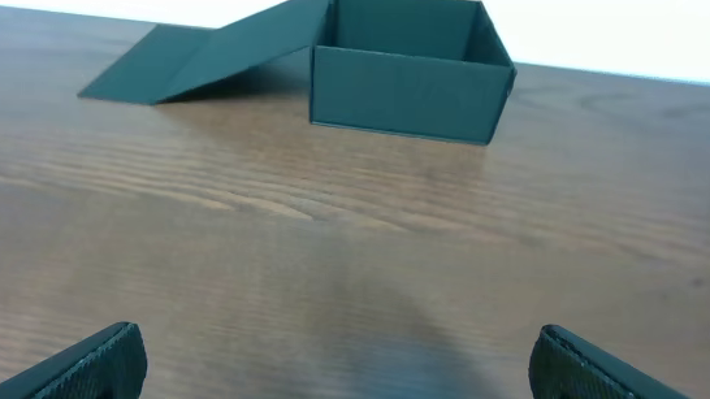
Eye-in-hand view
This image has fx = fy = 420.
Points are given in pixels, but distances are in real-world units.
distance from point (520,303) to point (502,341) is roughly 1.4 inches
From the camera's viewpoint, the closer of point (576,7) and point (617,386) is point (617,386).
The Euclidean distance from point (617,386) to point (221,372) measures 8.3 inches.
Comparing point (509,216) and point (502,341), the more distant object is point (509,216).
